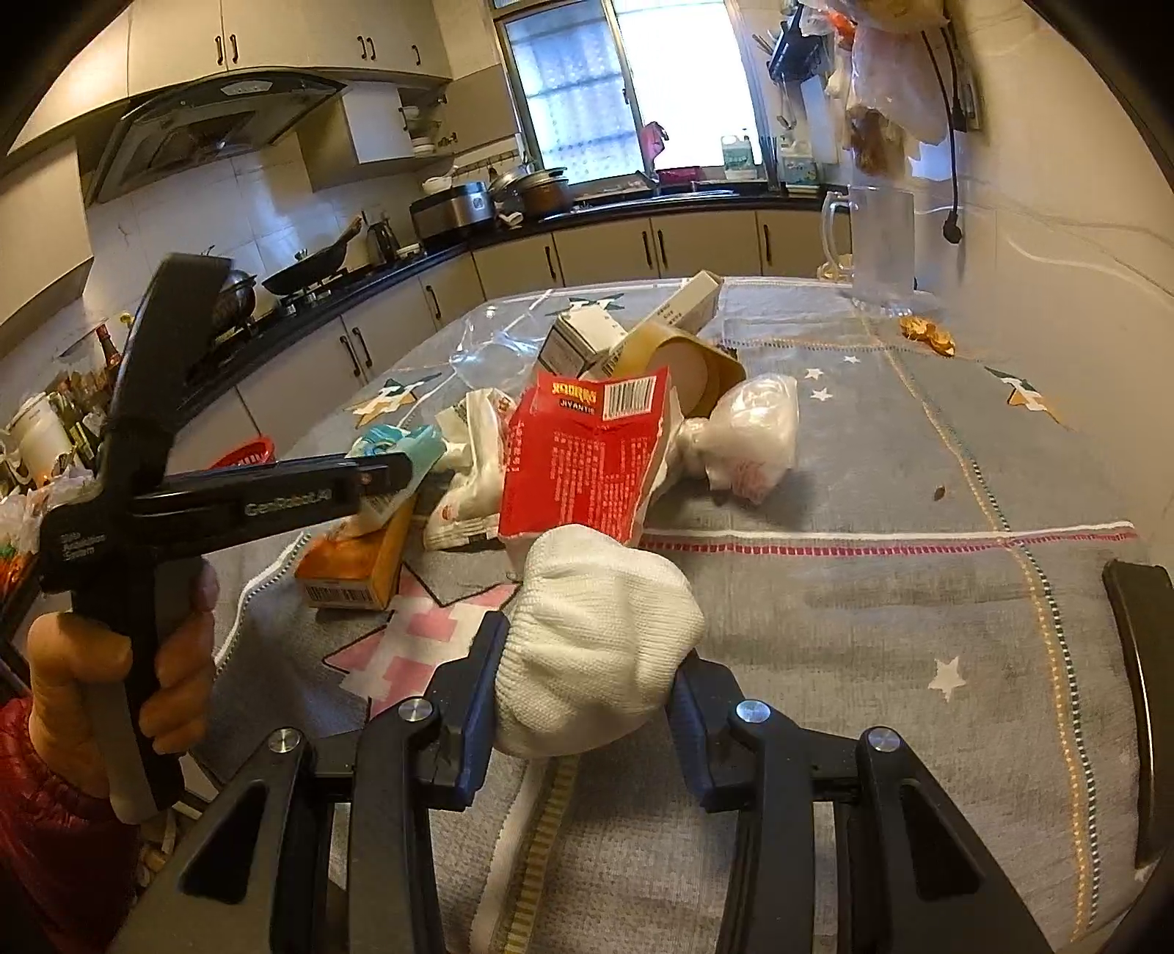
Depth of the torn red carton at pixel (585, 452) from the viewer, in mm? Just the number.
200
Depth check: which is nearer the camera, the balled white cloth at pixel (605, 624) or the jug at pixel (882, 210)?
balled white cloth
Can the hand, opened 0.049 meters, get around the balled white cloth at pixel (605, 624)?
Yes
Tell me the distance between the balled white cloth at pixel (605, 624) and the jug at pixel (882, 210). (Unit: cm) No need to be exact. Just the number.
52
